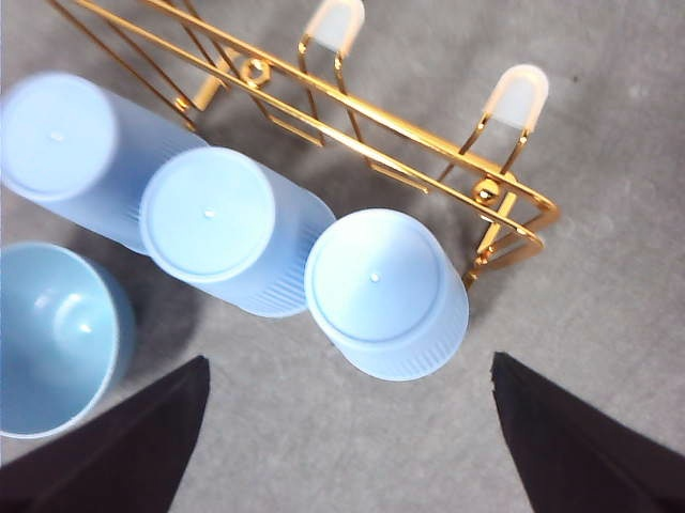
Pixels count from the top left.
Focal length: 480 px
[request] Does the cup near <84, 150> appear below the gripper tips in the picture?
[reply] no
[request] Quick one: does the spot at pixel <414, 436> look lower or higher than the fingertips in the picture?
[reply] lower
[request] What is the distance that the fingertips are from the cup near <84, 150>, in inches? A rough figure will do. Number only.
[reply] 6
